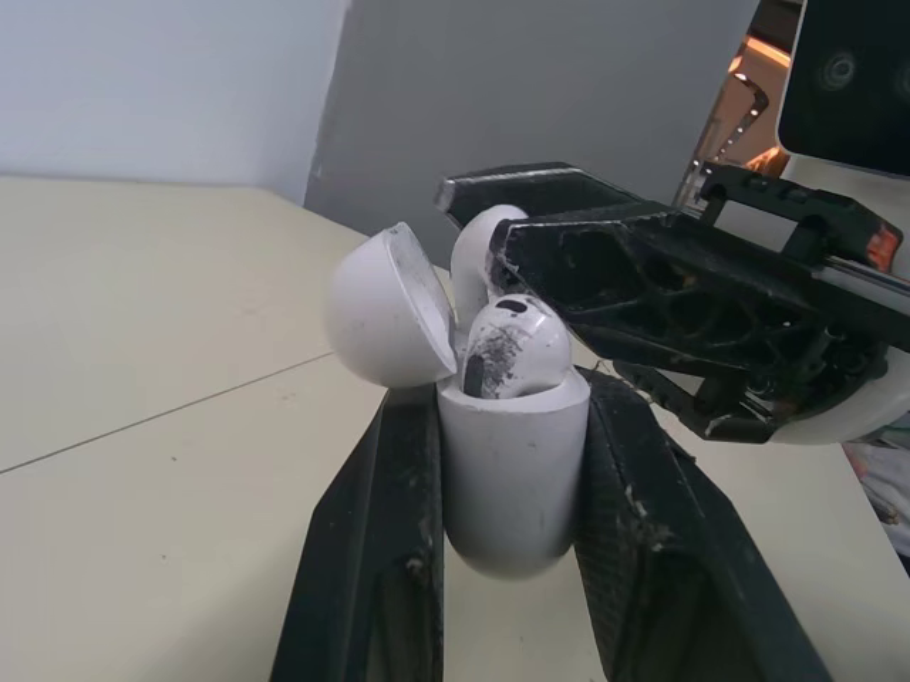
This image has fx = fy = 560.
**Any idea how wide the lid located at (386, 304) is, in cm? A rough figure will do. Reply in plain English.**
The breadth of the lid located at (386, 304) is about 2 cm.

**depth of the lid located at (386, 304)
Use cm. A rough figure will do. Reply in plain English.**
The lid located at (386, 304) is at a depth of 7 cm.

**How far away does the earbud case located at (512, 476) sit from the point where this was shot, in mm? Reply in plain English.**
Along the camera's viewing axis, the earbud case located at (512, 476) is 69 mm out.

